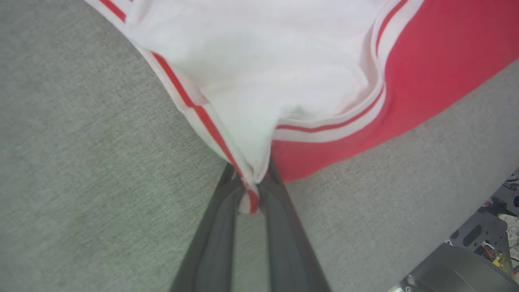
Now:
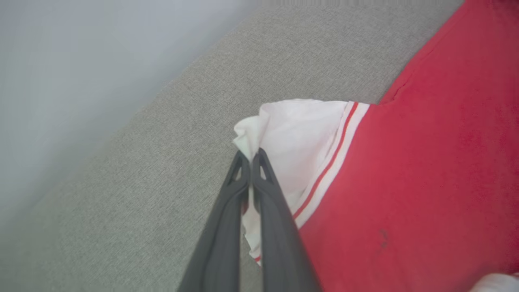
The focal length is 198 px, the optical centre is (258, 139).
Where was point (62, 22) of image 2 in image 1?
out of view
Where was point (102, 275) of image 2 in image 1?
out of view
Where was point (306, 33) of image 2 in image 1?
out of view
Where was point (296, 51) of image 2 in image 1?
out of view
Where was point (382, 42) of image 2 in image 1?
out of view
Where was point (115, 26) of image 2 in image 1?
out of view
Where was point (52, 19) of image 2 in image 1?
out of view
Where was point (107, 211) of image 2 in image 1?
out of view
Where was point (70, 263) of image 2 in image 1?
out of view
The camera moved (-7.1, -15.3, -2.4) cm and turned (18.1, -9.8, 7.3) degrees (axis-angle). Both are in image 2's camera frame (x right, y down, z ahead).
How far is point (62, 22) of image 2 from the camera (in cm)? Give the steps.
Match in image 1: out of view, so can't triangulate
Estimated depth ≈ 23.1 cm
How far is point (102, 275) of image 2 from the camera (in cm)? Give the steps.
Match in image 1: out of view, so can't triangulate
Estimated depth ≈ 17.7 cm
